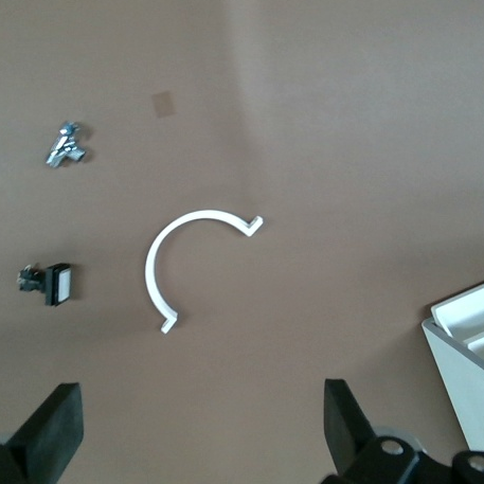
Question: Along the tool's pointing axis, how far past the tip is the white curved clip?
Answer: 15.0 inches

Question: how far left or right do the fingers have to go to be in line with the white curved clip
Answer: 1.2 inches right

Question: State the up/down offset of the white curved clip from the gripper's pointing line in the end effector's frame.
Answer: 1.4 inches up

